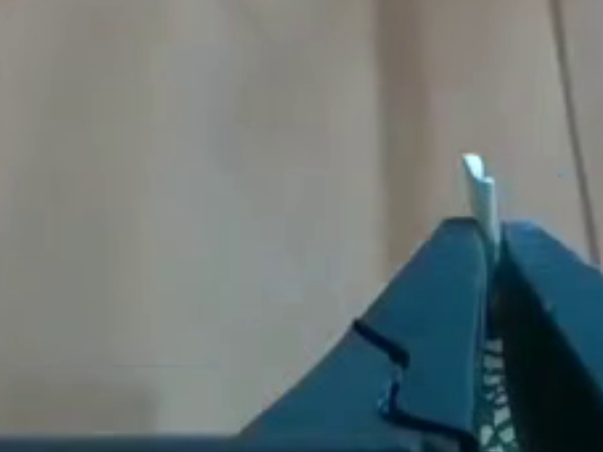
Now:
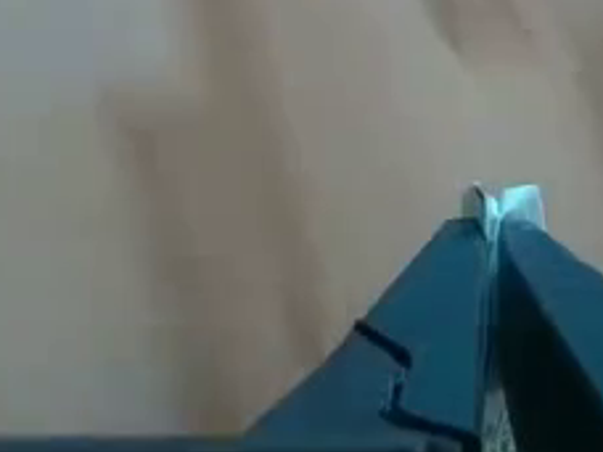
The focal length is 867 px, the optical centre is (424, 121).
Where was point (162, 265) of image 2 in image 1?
out of view
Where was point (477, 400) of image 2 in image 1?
on the gripper
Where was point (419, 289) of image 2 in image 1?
on the gripper
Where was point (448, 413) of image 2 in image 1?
on the gripper
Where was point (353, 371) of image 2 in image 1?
on the gripper
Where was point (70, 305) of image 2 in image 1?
out of view
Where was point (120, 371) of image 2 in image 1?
out of view
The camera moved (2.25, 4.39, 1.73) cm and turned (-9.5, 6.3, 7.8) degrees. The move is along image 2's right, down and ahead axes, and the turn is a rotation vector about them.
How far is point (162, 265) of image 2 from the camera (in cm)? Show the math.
Same point in image 1: out of view, so can't triangulate
Estimated depth ~ 13.8 cm
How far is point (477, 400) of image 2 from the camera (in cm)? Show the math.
Same point in image 1: it moves with the camera, so can't triangulate
Estimated depth ~ 6.5 cm
